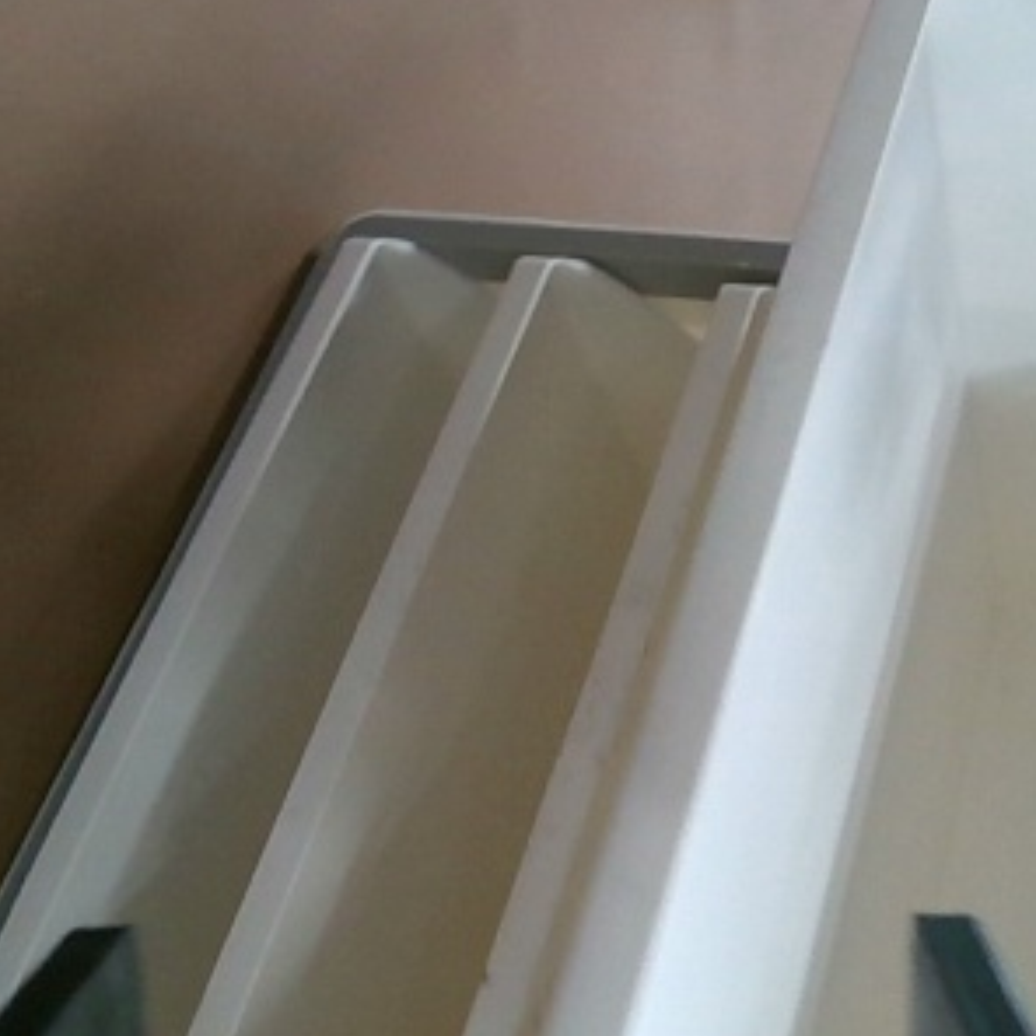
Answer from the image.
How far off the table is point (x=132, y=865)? 2.1cm
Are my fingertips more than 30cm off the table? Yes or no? no
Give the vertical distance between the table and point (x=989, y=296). 22.5cm
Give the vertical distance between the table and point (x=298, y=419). 2.3cm
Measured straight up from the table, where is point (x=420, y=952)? 10.1cm
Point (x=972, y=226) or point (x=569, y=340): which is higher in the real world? point (x=972, y=226)
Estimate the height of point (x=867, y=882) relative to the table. 21.8cm
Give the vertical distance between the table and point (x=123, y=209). 0.0cm
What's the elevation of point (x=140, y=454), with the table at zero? 0.0cm
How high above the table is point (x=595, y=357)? 9.4cm
